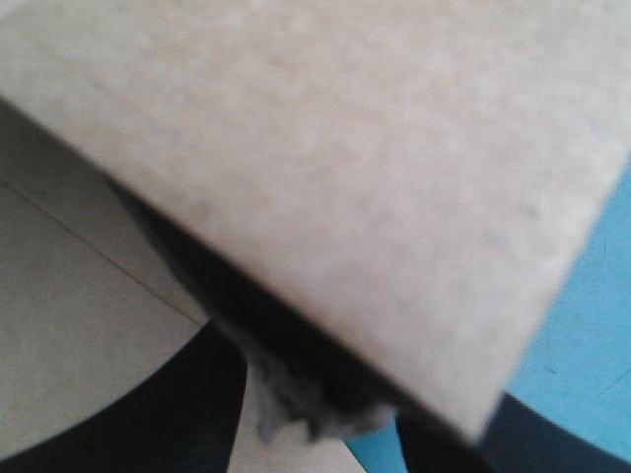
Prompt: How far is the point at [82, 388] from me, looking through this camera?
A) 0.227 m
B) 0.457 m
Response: A

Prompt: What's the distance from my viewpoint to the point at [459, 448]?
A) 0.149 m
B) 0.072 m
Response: B

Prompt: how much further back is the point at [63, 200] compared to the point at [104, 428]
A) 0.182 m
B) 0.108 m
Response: A

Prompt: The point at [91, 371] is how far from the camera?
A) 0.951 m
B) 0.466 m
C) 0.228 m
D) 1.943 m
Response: C

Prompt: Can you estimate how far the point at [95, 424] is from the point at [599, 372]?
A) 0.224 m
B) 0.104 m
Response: A

